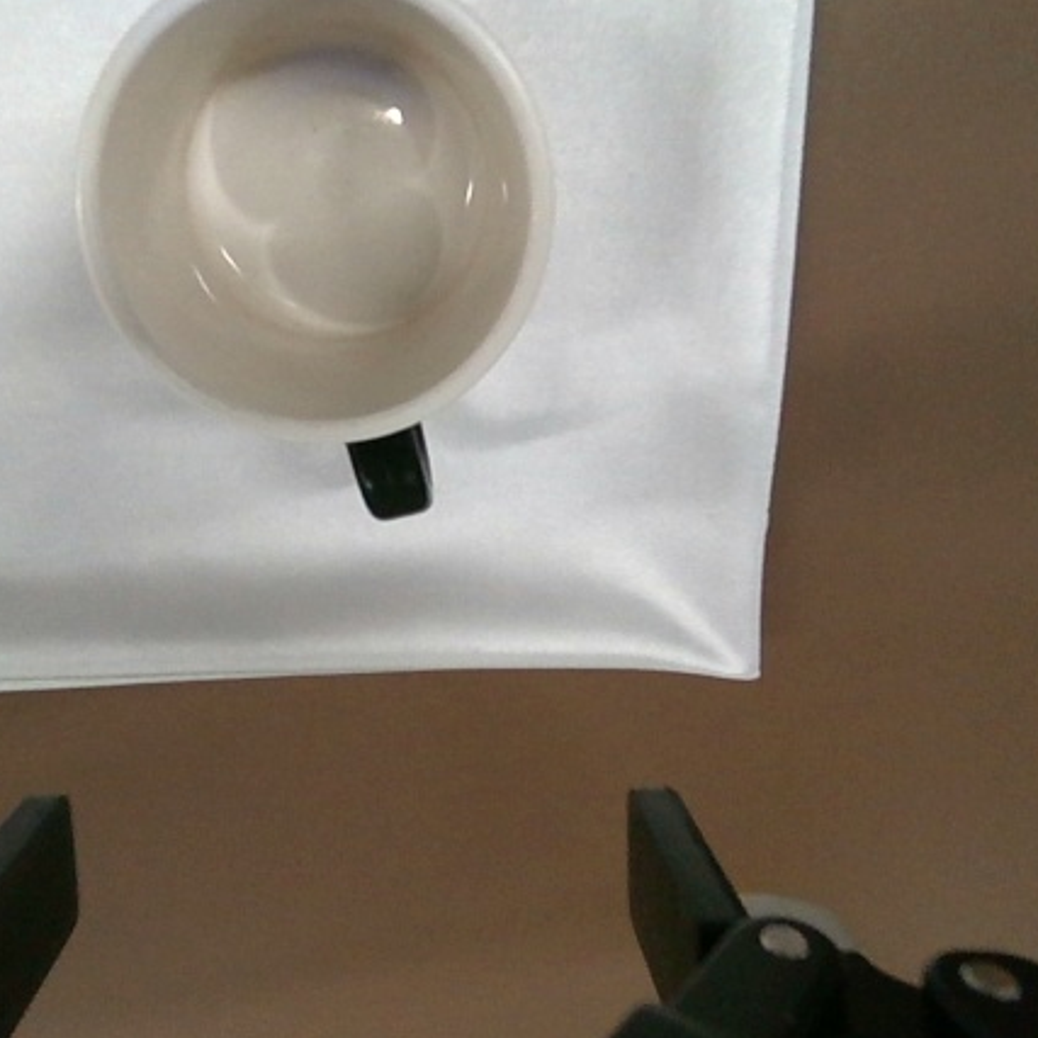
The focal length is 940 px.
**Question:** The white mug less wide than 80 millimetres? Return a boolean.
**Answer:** false

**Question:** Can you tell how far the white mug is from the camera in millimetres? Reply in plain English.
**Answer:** Roughly 262 millimetres.

